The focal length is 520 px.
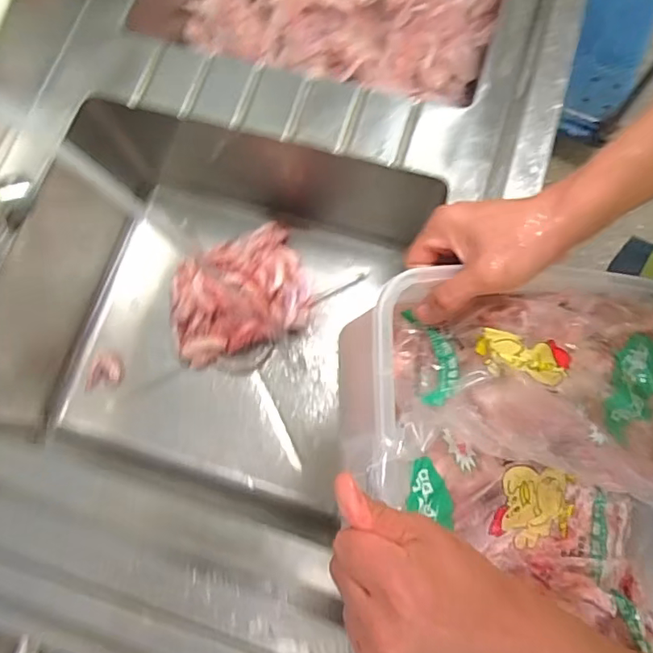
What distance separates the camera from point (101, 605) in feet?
1.713

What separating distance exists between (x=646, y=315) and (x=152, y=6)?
0.907 meters

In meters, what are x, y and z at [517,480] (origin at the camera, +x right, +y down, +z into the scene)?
(0.139, 0.112, 0.379)

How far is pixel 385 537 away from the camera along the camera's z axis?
0.293 m

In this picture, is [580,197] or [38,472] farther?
[38,472]

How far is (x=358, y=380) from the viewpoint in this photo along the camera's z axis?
30.40 inches

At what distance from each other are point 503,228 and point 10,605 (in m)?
0.582

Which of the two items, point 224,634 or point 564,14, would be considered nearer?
point 224,634

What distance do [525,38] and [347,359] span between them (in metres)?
0.493

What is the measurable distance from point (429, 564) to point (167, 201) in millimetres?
782

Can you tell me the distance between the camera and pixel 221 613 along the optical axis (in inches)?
19.97

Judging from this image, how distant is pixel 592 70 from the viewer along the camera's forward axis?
1341 mm

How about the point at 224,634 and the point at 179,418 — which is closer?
the point at 224,634

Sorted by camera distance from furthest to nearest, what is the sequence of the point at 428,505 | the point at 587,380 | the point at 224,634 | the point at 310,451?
the point at 310,451, the point at 224,634, the point at 587,380, the point at 428,505

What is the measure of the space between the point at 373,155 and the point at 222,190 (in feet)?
1.109

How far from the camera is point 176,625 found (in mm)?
508

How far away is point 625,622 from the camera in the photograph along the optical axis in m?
0.397

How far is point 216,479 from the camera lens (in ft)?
2.482

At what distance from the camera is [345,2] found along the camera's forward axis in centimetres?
88.2

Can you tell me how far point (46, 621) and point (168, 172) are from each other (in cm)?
65.8

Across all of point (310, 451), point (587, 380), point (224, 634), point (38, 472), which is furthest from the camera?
point (310, 451)

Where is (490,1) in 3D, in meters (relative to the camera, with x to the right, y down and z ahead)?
(0.276, -0.548, 0.881)

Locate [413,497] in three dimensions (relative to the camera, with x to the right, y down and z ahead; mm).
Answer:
(57, 112, 341)
